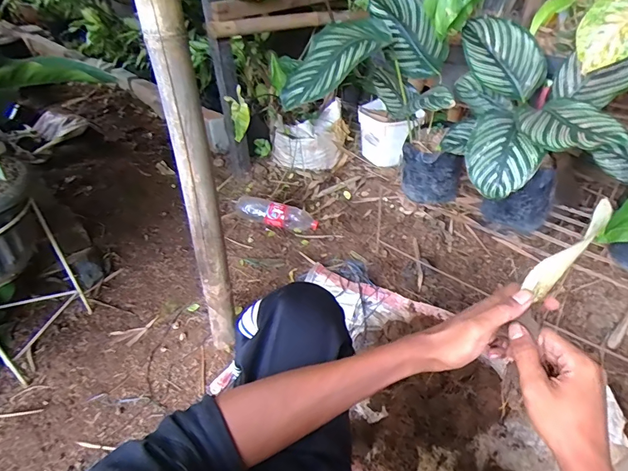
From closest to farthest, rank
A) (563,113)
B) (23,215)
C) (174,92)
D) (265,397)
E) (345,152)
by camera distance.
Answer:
(265,397)
(174,92)
(563,113)
(23,215)
(345,152)

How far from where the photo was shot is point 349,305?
1.154 meters

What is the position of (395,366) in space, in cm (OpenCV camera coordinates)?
(8.2, 13.2, 39.6)

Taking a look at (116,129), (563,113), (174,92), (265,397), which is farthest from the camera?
(116,129)

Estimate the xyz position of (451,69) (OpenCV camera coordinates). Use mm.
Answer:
(347, -417, 989)

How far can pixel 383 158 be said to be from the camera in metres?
1.762

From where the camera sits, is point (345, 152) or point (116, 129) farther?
point (116, 129)

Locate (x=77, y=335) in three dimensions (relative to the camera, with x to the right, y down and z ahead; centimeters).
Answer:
(-64.7, 27.5, 107.4)

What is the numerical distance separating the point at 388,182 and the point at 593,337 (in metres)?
0.948

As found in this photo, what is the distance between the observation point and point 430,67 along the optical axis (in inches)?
35.26

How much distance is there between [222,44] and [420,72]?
2.676 ft

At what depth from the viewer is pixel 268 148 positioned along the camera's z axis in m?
1.907

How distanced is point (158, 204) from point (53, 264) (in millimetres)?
439

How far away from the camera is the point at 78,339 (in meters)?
1.066

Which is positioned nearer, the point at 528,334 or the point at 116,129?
the point at 528,334

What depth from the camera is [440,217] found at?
1476mm

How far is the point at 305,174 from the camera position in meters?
1.774

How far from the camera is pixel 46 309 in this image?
44.24 inches

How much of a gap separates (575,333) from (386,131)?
1027 mm

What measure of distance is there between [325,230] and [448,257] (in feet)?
1.458

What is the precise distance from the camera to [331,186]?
171.7 centimetres

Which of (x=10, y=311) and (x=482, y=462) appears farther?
(x=10, y=311)

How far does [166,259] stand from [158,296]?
19.4 cm
